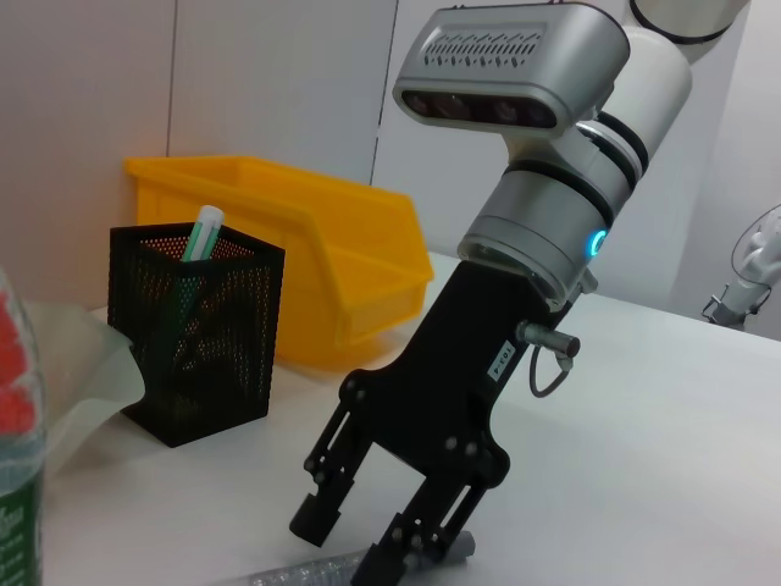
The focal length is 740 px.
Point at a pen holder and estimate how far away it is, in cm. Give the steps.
Position in the image: (197, 331)
Edges: (122, 333), (275, 339)
Span in pixels = √((275 - 122)² + (339 - 333)²) = 153 px
True span ≈ 8.7 cm
Depth = focal length × true span / span in pixels = 740 × 8.7 / 153 = 42.1 cm
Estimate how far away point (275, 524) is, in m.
0.364
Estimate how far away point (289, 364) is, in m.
0.552
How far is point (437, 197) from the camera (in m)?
0.972
